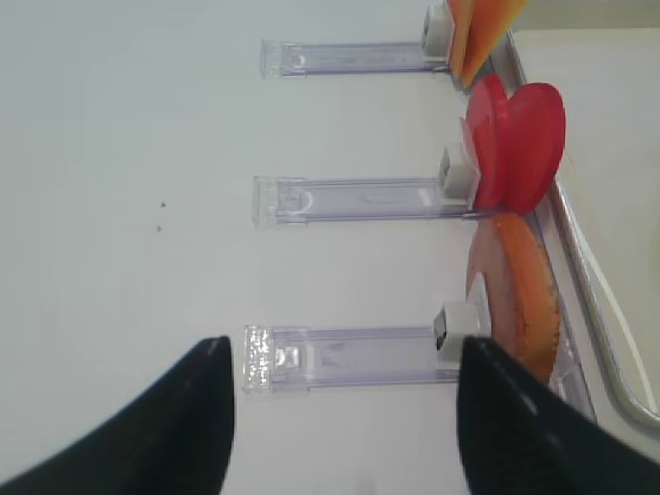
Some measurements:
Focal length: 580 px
- pixel (x=420, y=44) depth value: 49.6 centimeters
- pixel (x=351, y=16) depth value: 52.5 centimeters
- line length pixel (x=425, y=160) to pixel (x=420, y=44): 13.3 centimeters
